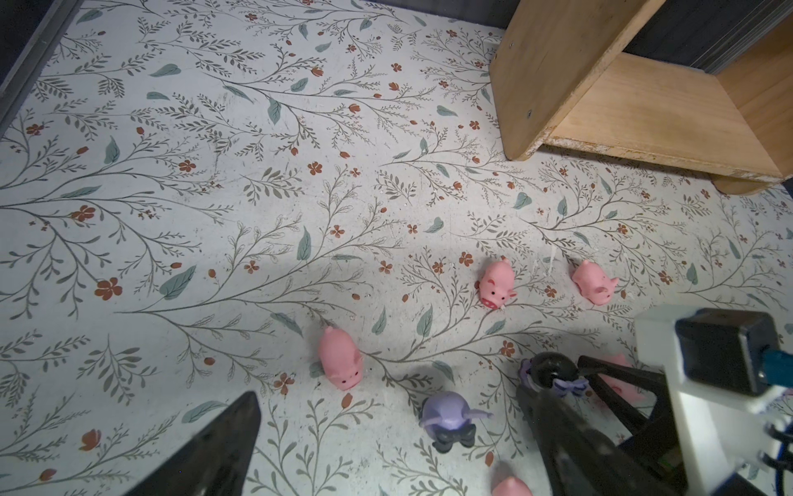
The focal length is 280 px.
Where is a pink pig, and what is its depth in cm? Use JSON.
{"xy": [340, 354], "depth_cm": 22.6}
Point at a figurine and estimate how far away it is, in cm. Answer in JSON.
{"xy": [447, 416], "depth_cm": 20.2}
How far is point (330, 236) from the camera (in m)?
0.292
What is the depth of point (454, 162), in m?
0.367
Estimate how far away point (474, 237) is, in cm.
32.8
